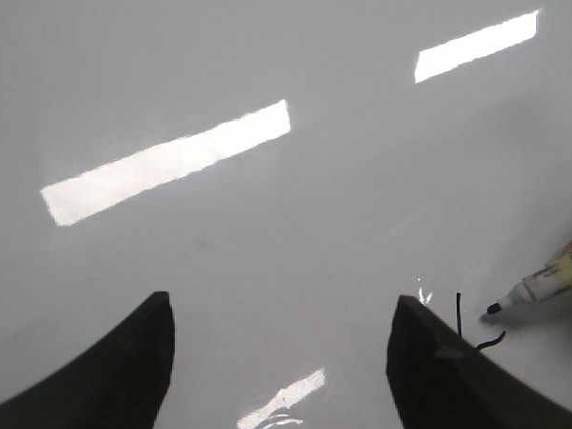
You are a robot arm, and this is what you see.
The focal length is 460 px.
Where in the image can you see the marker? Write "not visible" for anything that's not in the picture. column 547, row 280
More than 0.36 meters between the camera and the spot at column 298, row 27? no
